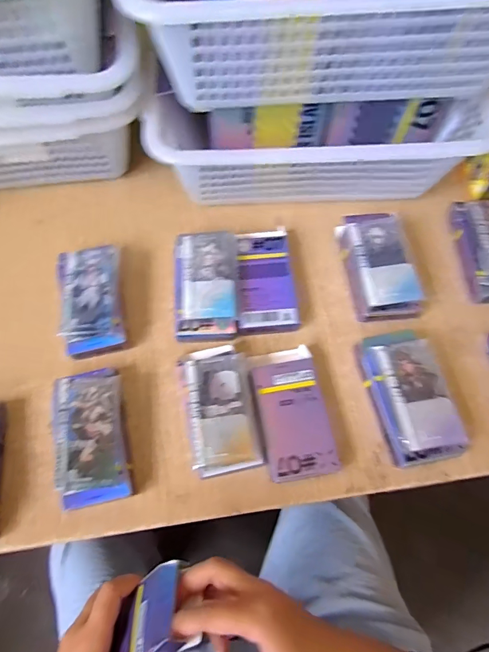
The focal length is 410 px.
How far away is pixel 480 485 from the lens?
110.1 centimetres

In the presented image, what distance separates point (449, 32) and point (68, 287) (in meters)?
0.386

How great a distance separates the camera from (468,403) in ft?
1.355

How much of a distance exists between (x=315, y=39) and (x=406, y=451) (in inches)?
13.29

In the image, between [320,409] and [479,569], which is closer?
[320,409]

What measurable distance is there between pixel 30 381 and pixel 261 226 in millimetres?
314

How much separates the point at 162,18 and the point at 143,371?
28.5 cm

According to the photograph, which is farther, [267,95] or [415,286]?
[415,286]

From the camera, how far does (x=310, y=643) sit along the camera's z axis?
0.817 feet

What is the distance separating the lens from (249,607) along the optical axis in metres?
0.251

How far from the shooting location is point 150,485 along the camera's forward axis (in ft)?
1.199

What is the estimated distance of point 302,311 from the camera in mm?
452

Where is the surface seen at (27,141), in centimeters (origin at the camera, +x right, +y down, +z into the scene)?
(-22.7, -19.0, 43.9)

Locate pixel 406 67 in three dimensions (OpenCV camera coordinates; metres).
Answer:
(0.130, -0.207, 0.369)

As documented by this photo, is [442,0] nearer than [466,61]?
Yes

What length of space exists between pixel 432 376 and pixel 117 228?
0.377 m

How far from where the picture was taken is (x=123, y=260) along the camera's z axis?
0.475 metres

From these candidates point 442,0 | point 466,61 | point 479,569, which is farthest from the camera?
point 479,569

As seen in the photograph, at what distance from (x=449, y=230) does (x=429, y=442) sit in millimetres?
256

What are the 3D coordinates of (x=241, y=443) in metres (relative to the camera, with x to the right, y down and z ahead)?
(-0.003, 0.105, 0.356)

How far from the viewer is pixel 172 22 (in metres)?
0.315

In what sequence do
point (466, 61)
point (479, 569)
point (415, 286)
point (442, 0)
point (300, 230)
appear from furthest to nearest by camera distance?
point (479, 569) > point (300, 230) > point (415, 286) > point (466, 61) > point (442, 0)

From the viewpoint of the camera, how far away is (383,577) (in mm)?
523
